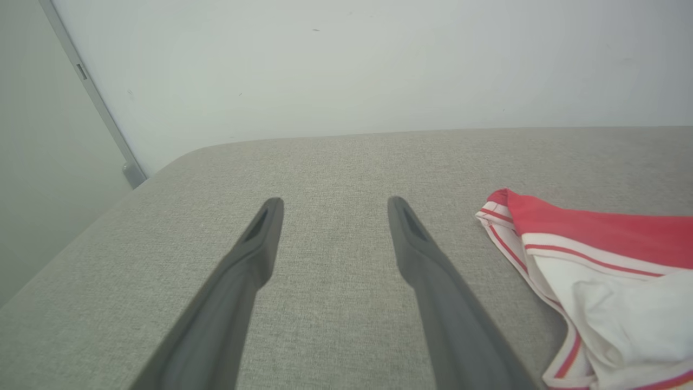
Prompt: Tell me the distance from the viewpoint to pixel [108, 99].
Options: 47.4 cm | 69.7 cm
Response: 69.7 cm

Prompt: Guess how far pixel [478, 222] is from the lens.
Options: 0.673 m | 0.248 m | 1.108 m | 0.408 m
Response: 0.248 m

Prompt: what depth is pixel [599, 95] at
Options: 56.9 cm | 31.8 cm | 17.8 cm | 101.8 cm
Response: 56.9 cm

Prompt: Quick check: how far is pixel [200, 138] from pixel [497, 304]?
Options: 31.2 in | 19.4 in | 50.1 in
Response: 31.2 in

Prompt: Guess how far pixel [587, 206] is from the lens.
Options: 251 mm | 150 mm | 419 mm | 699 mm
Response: 251 mm

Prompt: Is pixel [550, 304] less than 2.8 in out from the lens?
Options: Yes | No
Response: No

